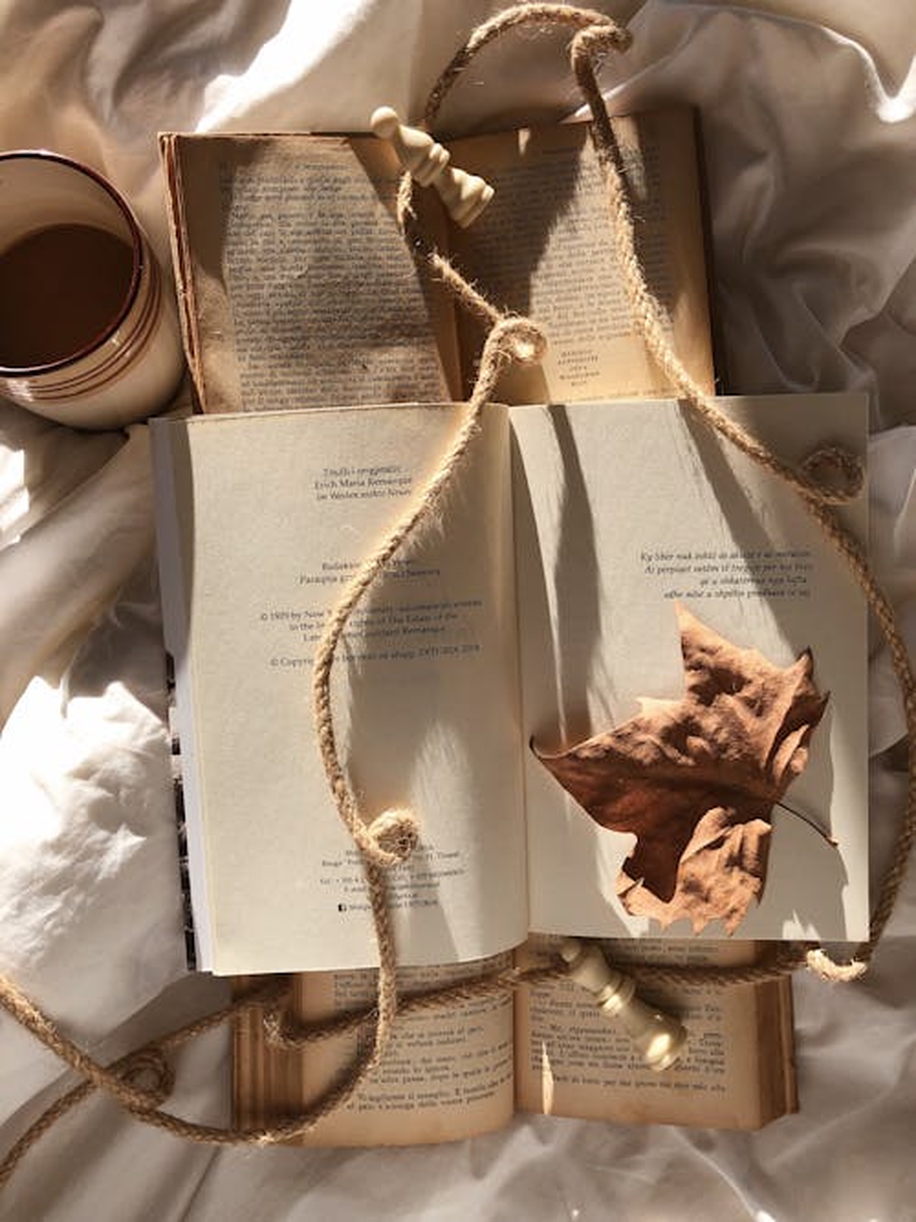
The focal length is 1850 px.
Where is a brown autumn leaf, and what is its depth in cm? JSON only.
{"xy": [700, 777], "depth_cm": 65.7}
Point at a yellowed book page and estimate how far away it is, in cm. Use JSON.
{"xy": [385, 680], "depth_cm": 65.6}
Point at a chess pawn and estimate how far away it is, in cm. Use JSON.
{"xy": [625, 1004], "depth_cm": 68.1}
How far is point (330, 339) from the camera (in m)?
0.67
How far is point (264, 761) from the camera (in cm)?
66.5
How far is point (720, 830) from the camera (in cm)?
65.9
